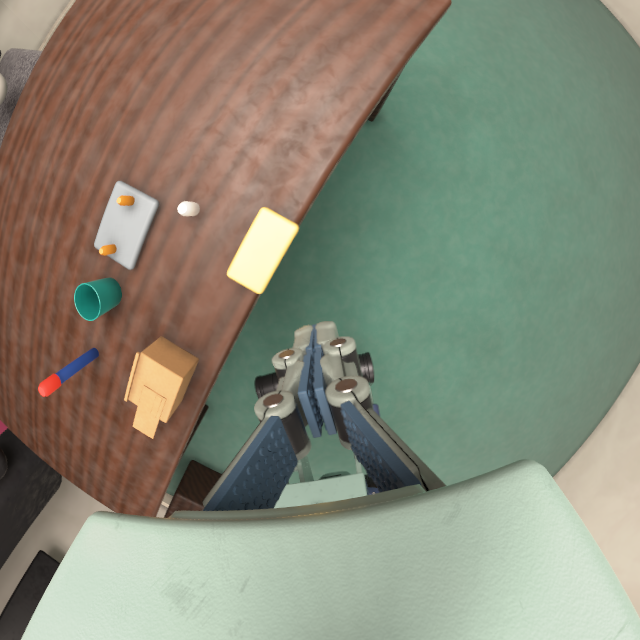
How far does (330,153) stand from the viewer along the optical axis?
436 millimetres

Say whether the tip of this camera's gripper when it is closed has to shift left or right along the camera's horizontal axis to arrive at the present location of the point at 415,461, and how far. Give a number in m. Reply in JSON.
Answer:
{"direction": "right", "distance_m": 0.027}

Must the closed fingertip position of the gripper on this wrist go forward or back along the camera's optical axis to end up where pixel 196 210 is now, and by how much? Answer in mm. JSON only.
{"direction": "forward", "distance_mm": 282}

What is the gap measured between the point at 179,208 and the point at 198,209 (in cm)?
4.3

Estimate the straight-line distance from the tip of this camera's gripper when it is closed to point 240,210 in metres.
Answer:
0.38

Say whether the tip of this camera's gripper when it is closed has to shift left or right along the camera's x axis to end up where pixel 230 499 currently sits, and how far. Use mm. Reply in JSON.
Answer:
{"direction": "left", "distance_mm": 24}

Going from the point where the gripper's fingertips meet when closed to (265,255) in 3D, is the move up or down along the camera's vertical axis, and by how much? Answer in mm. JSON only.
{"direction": "up", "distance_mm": 121}

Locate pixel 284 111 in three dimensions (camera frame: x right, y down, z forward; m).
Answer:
(-0.057, -0.338, 0.412)

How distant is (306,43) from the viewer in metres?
0.37

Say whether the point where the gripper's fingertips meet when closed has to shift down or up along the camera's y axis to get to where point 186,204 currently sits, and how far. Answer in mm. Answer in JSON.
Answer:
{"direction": "up", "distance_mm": 199}

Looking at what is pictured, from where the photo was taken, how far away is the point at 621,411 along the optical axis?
139.0 cm

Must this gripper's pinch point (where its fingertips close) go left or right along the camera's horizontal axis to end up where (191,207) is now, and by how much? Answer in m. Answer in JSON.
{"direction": "left", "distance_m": 0.202}

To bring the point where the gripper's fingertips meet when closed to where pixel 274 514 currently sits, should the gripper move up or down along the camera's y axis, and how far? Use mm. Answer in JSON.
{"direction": "down", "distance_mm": 17}

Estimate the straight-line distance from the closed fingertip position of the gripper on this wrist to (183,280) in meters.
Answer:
0.42

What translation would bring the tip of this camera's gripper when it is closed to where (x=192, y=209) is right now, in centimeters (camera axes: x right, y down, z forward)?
(-20.2, -19.5, 26.6)

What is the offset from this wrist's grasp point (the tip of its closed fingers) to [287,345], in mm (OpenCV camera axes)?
(-143, 93, 1172)

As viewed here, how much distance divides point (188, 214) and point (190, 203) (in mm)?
18

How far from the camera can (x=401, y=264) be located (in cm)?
122.4

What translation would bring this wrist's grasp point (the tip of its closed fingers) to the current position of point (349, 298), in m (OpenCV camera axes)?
(0.124, -0.110, 1.103)
